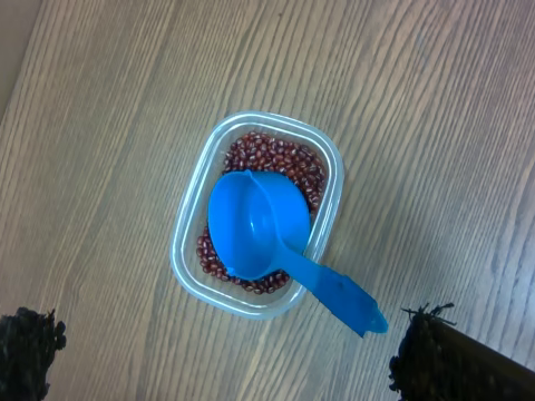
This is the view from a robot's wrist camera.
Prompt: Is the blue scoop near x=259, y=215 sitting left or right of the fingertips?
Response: Right.

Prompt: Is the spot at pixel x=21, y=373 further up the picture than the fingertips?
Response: No.

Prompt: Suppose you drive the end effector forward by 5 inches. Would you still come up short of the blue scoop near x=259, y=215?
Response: Yes.

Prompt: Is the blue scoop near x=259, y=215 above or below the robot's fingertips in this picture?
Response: In the picture, the blue scoop near x=259, y=215 is above the robot's fingertips.

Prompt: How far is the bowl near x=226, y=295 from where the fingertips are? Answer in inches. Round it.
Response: 8 inches.

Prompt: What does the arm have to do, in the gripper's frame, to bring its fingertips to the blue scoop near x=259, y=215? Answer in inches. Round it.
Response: 1 inch right; 3 inches down; 8 inches forward.

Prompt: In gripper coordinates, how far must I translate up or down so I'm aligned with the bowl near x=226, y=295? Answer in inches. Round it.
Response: Move 5 inches down.

